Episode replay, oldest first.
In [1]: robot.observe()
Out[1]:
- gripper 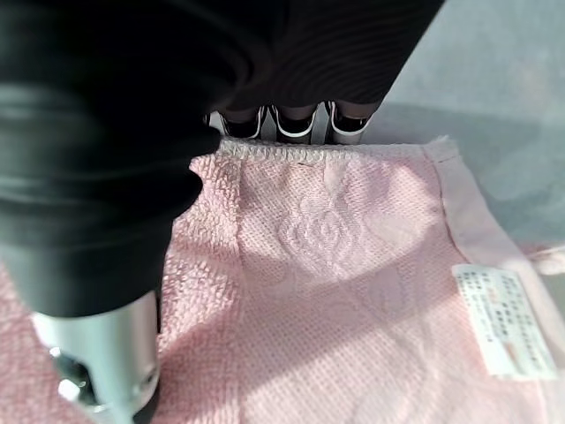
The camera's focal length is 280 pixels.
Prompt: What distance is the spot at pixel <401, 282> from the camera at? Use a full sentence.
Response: In this image, the depth of the spot at pixel <401, 282> is roughly 12.1 cm.

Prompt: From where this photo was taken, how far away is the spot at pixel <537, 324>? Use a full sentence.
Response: In this image, the depth of the spot at pixel <537, 324> is roughly 12.2 cm.

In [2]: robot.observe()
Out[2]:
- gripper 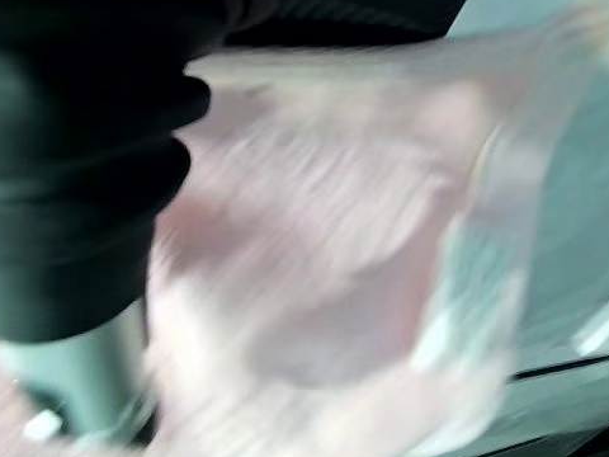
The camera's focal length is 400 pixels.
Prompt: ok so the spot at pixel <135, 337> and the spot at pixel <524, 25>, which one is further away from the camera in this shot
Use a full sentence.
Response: Between the spot at pixel <135, 337> and the spot at pixel <524, 25>, the more distant from the lens is the spot at pixel <524, 25>.

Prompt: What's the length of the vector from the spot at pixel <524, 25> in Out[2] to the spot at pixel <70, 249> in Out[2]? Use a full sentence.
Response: Measured point to point, the spot at pixel <524, 25> in Out[2] and the spot at pixel <70, 249> in Out[2] are 18.5 cm apart.

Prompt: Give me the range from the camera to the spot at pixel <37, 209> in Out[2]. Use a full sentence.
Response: The distance between the lens and the spot at pixel <37, 209> in Out[2] is 5.7 cm.

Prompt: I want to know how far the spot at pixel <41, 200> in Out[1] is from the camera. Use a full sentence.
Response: The depth of the spot at pixel <41, 200> in Out[1] is 4.9 cm.

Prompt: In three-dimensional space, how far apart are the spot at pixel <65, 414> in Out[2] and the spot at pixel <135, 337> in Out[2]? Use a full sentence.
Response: From the spot at pixel <65, 414> in Out[2] to the spot at pixel <135, 337> in Out[2] it is 2.7 cm.

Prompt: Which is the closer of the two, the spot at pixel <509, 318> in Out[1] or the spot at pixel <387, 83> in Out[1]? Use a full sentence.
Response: The nearer to the camera, of the spot at pixel <509, 318> in Out[1] and the spot at pixel <387, 83> in Out[1], is the spot at pixel <387, 83> in Out[1].

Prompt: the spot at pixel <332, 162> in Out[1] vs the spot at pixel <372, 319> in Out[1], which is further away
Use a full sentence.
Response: Of the two, the spot at pixel <332, 162> in Out[1] and the spot at pixel <372, 319> in Out[1], the farther is the spot at pixel <332, 162> in Out[1].

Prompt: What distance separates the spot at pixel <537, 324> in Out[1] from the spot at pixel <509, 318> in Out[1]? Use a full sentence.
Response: A string stretched from the spot at pixel <537, 324> in Out[1] to the spot at pixel <509, 318> in Out[1] would measure 1.4 cm.

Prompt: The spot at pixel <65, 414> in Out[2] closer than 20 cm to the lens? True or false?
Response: true

